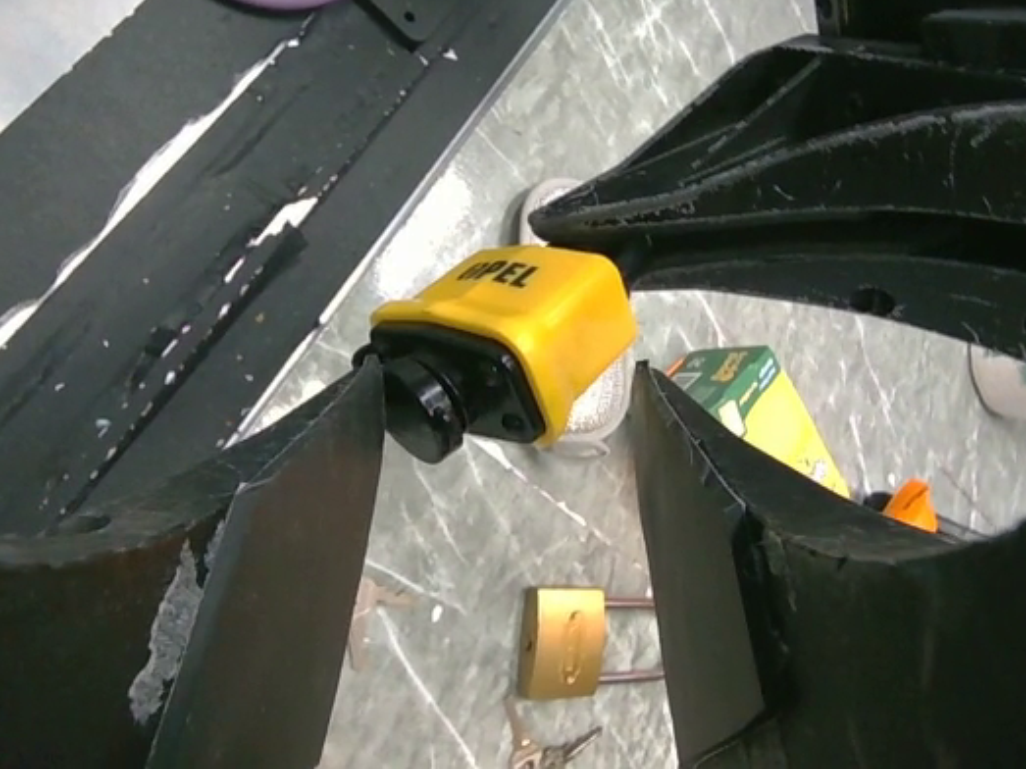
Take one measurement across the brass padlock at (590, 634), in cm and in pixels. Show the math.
Physical size ≈ 5.6 cm
Endpoints: (590, 589), (590, 695)
Size in the image = 695 − 589 = 106 px
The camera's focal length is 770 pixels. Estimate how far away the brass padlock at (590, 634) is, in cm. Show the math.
Depth = focal length × physical size ÷ size in the image = 770 × 5.6 ÷ 106 = 40.7 cm
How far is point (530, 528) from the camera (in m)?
0.429
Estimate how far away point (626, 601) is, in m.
0.453
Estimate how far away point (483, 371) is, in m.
0.146
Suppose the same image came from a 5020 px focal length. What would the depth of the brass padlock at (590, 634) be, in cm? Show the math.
Depth = focal length × physical size ÷ size in the image = 5020 × 5.6 ÷ 106 = 265.2 cm
